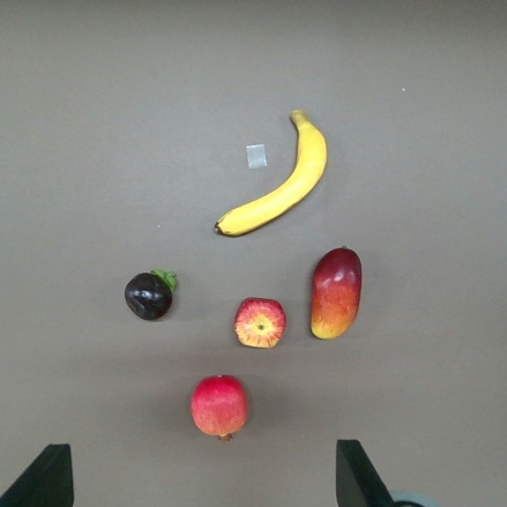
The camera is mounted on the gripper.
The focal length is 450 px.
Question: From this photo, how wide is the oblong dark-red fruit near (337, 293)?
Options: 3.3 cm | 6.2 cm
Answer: 6.2 cm

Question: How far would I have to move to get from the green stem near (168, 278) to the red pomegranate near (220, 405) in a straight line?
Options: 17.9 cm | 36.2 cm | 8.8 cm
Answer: 17.9 cm

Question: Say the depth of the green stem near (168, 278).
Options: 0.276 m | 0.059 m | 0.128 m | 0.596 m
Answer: 0.596 m

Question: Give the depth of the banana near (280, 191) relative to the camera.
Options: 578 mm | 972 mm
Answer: 578 mm

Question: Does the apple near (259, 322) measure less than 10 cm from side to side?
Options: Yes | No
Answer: Yes

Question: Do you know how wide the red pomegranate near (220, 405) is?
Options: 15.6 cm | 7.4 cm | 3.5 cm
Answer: 7.4 cm

